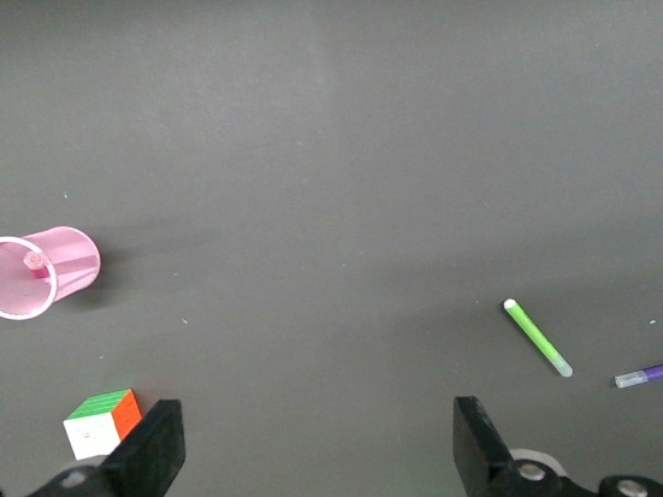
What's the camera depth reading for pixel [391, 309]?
About 59.1 centimetres.

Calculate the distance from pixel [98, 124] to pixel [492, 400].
Estimated: 60.4 centimetres.

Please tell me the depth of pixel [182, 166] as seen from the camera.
Roughly 56.5 centimetres.

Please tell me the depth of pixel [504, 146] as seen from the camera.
I'd estimate 54.6 centimetres.

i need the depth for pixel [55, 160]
It's about 56.9 centimetres away.

